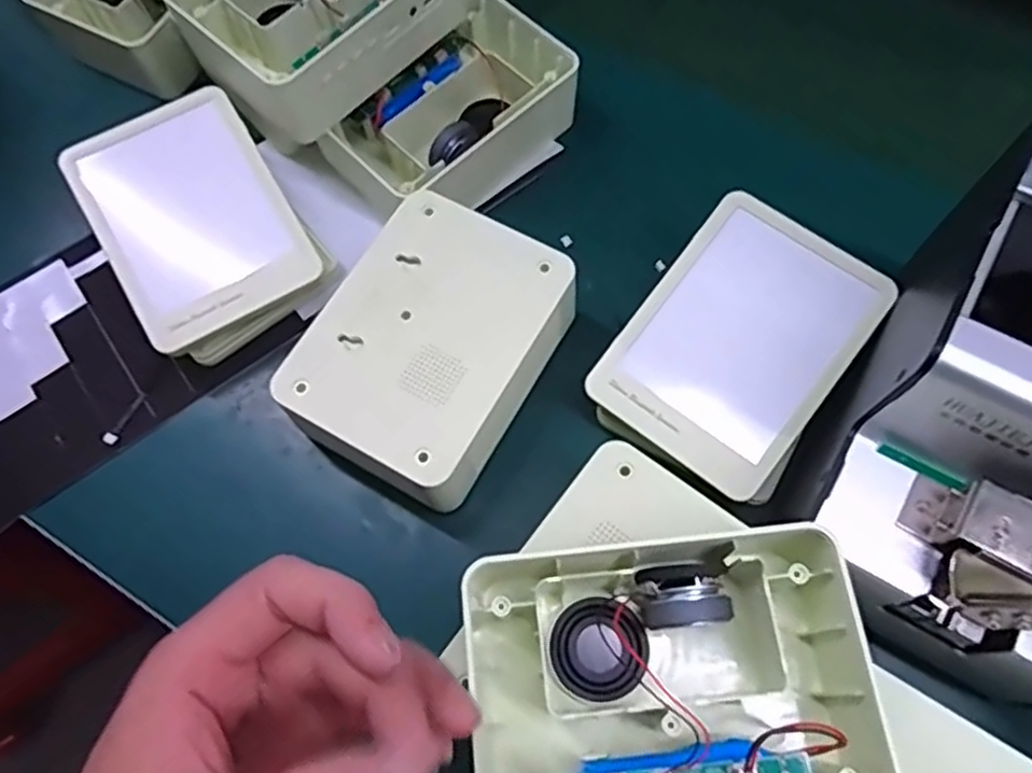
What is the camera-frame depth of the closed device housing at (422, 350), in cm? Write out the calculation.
Opposite edges: (501, 224), (354, 464)
True span across the view ≈ 14.9 cm
Span in the image = √((501 − 354)² + (464 − 224)²) = 281 px
Focal length ≈ 730 px
Depth = focal length × true span / span in the image = 730 × 14.9 / 281 = 38.7 cm
